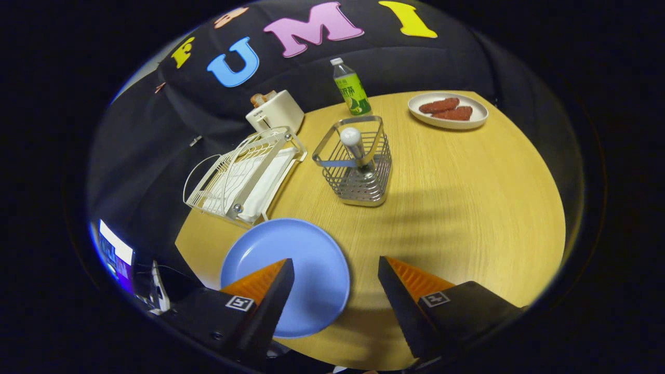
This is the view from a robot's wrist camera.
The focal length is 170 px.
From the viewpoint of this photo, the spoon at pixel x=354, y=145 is 0.172 m away.
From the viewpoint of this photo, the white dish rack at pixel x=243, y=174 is 0.477 m away.
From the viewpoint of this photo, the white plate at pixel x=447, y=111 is 0.286 m away.
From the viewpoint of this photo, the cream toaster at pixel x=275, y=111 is 0.420 m away.
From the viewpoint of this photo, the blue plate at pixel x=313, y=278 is 0.184 m away.
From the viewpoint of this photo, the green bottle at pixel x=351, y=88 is 0.342 m away.
